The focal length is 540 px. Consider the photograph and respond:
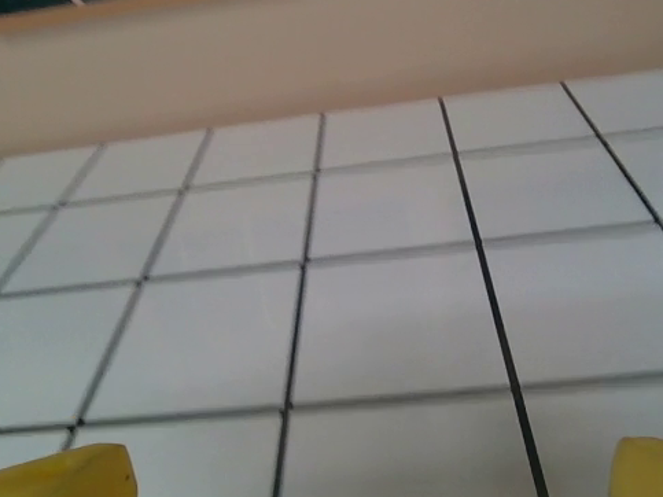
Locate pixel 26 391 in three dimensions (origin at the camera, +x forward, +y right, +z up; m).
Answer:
(0.274, -0.152, -0.072)

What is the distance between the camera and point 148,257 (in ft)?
1.141

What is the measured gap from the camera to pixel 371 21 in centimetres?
43.8

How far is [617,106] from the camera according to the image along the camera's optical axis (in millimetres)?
396

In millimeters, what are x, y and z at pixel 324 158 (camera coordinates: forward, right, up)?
(408, -5, 67)

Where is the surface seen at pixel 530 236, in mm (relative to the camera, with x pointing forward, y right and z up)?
(299, 112, 7)

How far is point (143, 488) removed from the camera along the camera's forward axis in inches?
8.66

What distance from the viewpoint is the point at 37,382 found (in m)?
0.278

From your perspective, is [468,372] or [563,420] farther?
[468,372]

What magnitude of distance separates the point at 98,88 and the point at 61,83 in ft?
0.100

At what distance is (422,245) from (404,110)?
0.179 m

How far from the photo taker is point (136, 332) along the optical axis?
294 millimetres

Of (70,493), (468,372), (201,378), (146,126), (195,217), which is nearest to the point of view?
(70,493)

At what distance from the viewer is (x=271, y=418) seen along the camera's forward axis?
23.6 cm

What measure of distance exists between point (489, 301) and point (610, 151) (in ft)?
0.537

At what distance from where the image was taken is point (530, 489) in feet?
0.623

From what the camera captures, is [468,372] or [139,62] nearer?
[468,372]

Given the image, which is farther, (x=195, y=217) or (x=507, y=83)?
(x=507, y=83)

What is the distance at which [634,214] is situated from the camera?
297 mm

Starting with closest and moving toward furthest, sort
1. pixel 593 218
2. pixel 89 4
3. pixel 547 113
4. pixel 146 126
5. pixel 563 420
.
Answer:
pixel 563 420, pixel 593 218, pixel 547 113, pixel 89 4, pixel 146 126

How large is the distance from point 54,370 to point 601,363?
266mm

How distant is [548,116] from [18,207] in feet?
1.347

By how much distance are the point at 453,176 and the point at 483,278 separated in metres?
0.102
